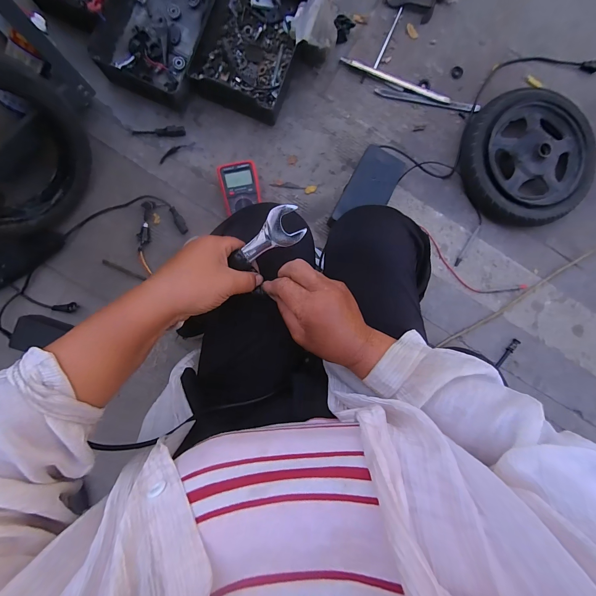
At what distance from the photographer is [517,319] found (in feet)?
2.696

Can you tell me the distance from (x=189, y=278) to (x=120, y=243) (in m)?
0.595

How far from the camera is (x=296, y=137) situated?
0.773 meters

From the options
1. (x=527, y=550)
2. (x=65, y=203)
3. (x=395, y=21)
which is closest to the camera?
(x=527, y=550)

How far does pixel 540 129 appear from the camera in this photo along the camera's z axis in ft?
2.512

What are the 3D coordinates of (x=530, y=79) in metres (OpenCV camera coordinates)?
(0.646, -0.608, 0.818)

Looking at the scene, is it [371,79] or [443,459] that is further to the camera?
[371,79]

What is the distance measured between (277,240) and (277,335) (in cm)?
12.3

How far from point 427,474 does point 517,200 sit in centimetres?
84.3

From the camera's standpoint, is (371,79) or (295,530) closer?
(295,530)

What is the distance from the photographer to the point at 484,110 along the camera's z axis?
772 millimetres

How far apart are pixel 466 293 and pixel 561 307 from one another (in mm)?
288

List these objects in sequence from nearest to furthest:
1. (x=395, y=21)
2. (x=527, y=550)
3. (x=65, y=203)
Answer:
(x=527, y=550)
(x=65, y=203)
(x=395, y=21)

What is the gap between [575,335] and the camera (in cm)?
84.6

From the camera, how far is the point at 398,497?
0.560 ft

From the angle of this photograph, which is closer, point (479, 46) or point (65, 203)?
point (65, 203)

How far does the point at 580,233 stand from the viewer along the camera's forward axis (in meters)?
0.835

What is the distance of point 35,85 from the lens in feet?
1.811

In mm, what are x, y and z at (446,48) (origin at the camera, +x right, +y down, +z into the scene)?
(404, -680, 802)

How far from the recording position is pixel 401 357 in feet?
0.984

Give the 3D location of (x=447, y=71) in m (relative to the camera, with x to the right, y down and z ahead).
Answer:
(0.406, -0.616, 0.802)

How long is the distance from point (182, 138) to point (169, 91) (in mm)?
100

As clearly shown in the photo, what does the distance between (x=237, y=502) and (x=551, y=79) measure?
1263 millimetres
